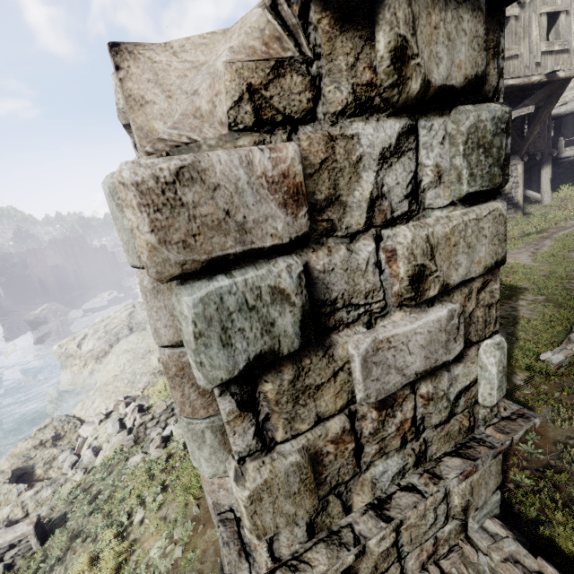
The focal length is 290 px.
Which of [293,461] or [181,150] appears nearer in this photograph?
[181,150]

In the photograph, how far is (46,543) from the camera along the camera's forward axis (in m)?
6.13

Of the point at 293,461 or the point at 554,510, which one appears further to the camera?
the point at 554,510

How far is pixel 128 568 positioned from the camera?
489 centimetres

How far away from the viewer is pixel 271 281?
155 centimetres

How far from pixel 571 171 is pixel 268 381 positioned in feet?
79.9

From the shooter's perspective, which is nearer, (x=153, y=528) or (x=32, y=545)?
(x=153, y=528)

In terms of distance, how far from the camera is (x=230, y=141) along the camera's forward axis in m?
1.41

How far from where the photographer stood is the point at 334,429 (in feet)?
6.69

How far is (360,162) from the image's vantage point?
5.63ft

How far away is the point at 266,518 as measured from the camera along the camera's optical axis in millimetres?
1900

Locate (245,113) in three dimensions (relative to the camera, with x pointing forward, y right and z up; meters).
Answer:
(1.41, -0.21, 0.85)

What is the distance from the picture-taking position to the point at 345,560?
201cm

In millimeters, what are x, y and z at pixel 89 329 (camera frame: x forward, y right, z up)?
(18719, -12898, -2779)

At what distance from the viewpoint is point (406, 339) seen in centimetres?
206

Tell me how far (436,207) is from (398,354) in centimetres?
108

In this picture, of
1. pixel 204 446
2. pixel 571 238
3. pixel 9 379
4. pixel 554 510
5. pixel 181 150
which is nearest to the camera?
pixel 181 150

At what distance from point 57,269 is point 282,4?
274 ft

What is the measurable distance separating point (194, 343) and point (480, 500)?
3.42 m

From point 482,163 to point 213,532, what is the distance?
20.2 ft

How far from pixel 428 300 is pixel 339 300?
799 mm

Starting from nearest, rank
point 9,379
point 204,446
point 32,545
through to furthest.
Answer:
1. point 204,446
2. point 32,545
3. point 9,379

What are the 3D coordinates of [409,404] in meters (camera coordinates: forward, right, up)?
(2.31, 0.99, -0.95)
